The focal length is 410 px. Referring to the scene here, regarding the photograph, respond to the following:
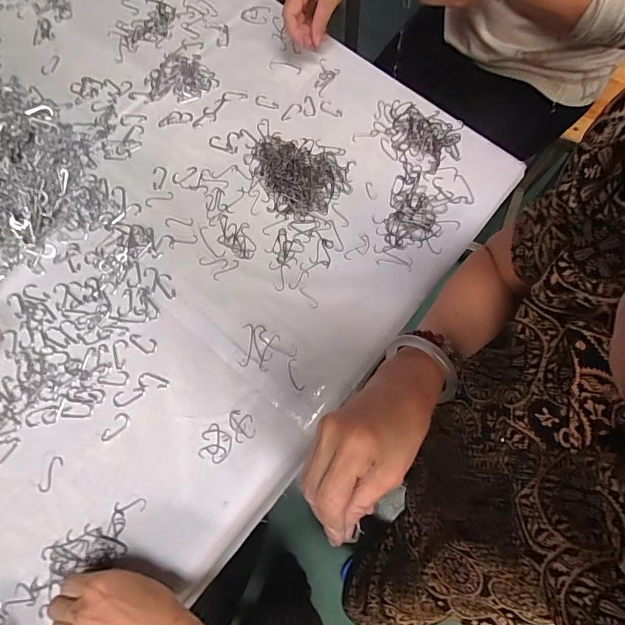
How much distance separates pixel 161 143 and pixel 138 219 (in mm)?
117

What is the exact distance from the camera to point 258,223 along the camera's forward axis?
54.5 centimetres

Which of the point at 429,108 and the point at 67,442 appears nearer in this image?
the point at 67,442

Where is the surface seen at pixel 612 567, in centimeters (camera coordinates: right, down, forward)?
(17.5, 14.9, 24.1)

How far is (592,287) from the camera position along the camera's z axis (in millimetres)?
264

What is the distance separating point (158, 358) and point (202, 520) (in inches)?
7.46

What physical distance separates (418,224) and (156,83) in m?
0.43

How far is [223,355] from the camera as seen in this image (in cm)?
49.5

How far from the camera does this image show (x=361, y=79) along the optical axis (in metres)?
0.61

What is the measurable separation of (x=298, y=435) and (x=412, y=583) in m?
0.29

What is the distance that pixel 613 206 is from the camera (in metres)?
0.23

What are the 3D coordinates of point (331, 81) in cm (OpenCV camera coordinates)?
(2.8, -34.0, 60.7)

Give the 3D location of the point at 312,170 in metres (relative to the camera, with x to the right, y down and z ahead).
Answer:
(-0.001, -0.193, 0.561)

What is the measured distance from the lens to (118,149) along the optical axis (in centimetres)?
57.3

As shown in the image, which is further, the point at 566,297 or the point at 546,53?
the point at 546,53

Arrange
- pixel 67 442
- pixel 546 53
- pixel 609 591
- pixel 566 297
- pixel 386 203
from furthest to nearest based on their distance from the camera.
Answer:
pixel 546 53
pixel 386 203
pixel 67 442
pixel 566 297
pixel 609 591

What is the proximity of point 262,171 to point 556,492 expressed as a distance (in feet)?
1.58

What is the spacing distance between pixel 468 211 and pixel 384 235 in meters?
0.12

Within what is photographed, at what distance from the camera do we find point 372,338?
19.65 inches

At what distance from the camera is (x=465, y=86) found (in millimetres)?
655

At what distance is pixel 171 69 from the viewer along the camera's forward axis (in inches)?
23.70

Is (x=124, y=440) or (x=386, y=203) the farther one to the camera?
(x=386, y=203)

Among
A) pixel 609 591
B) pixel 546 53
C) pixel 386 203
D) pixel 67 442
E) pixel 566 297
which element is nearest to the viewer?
pixel 609 591
